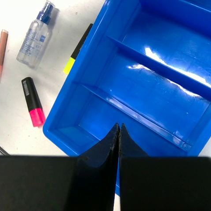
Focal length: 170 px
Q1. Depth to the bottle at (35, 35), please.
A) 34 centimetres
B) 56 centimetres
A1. A)

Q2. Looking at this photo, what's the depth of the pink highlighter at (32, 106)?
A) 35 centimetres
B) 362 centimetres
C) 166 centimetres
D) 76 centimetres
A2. A)

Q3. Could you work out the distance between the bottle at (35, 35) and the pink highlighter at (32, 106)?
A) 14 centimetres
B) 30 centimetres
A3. A)

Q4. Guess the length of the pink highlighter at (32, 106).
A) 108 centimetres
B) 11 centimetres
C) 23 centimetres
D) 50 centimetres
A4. B)

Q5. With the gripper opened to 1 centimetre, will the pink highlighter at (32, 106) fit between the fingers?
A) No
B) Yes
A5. A)

